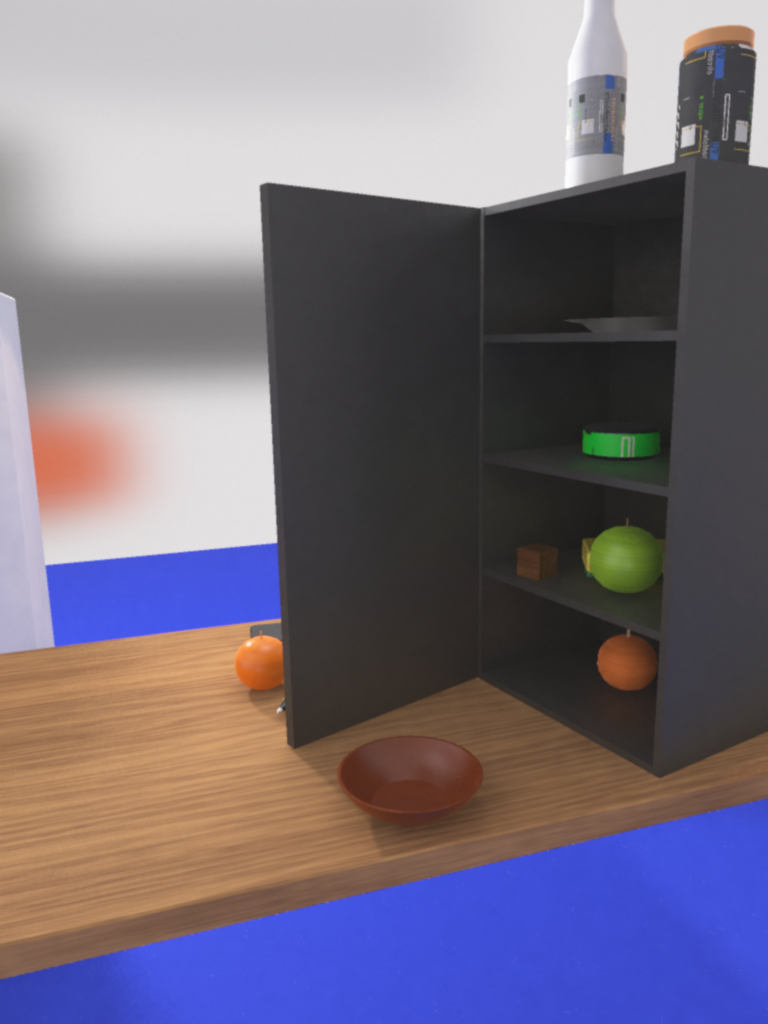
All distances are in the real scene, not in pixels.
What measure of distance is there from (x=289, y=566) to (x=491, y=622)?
320 millimetres

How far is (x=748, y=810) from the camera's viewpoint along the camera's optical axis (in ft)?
7.639

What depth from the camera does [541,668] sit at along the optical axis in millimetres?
1035

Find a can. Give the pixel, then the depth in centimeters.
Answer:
(621, 441), 88.8 centimeters

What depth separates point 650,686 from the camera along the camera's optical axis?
38.41 inches

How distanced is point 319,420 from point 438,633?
1.033ft

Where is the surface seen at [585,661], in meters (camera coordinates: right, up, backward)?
(0.265, -0.197, -1.054)

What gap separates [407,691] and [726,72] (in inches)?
27.92

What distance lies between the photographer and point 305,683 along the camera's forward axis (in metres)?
0.851

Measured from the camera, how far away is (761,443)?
0.783 meters

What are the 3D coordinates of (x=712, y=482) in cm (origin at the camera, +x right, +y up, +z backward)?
(30.9, 2.8, -75.4)

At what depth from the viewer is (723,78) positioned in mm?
727

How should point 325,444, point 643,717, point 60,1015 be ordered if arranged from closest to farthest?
point 325,444 → point 643,717 → point 60,1015

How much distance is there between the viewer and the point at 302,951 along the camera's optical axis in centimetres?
182.6

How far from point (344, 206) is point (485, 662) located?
57.1 centimetres

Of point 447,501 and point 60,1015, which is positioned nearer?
point 447,501

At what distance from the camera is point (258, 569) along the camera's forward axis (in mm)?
4890

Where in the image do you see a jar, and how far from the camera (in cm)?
(716, 95), 73.2 cm

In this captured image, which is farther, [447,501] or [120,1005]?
[120,1005]
